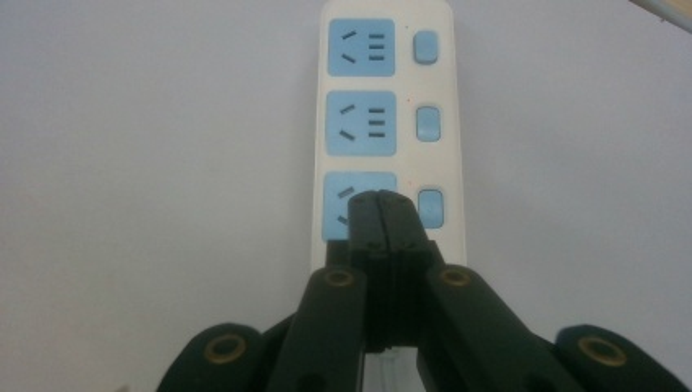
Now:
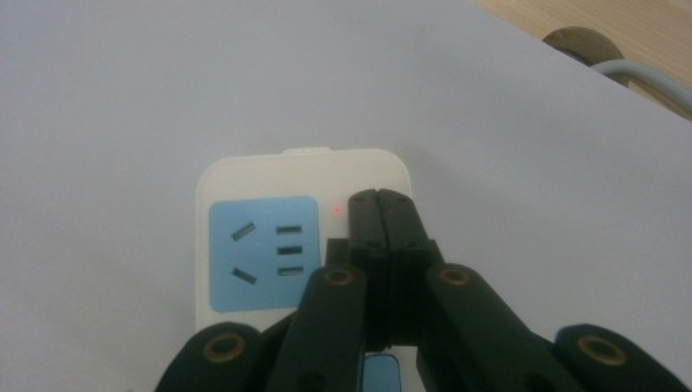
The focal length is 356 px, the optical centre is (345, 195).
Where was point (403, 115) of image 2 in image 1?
[449, 0]
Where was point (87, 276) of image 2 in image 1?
[236, 80]
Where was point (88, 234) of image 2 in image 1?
[238, 56]
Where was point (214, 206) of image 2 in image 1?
[332, 22]
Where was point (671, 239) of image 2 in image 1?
[636, 92]
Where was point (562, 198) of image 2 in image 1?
[557, 59]
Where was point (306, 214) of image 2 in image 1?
[387, 28]
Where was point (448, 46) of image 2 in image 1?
out of view
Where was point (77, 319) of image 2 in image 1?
[229, 104]
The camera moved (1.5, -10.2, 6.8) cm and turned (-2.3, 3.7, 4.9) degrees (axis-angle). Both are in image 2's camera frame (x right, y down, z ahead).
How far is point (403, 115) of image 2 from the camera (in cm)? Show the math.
In image 1: (449, 0)
Lens distortion: small
Without the rotation = (449, 0) rotated by (2.3, -3.7, -4.9) degrees = (409, -23)
Disparity in y = -23 - 115 = -138 px
Pixels from centre = -23 - 195 = -218 px
Depth = (focal length · move down - pixels from centre · move ahead) / disparity = (356 · (-10.2) - (-218) · 6.8) / (-138) = (-3631.2 - (-1482.4)) / (-138) = -2148.8 / (-138) = 15.6 cm
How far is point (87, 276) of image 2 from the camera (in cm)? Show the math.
In image 1: (236, 80)
Lens distortion: small
Without the rotation = (236, 80) rotated by (2.3, -3.7, -4.9) degrees = (198, 72)
Disparity in y = 72 - 276 = -204 px
Pixels from centre = 72 - 195 = -123 px
Depth = (focal length · move down - pixels from centre · move ahead) / disparity = (356 · (-10.2) - (-123) · 6.8) / (-204) = (-3631.2 - (-836.4)) / (-204) = -2794.8 / (-204) = 13.7 cm
